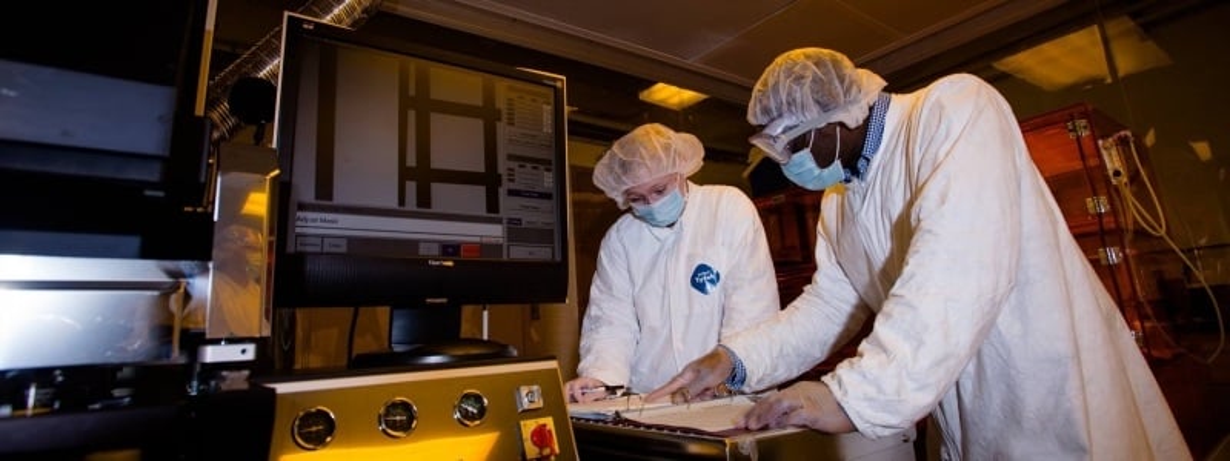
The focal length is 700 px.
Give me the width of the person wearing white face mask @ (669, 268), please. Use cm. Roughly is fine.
45cm.

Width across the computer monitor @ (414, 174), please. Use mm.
430mm.

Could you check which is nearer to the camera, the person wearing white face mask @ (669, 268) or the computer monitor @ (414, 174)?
The computer monitor.

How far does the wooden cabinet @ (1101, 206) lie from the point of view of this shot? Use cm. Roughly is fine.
215cm.

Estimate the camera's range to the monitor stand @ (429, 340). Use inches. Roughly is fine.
43in.

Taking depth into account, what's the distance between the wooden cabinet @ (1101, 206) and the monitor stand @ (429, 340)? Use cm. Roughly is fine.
209cm.

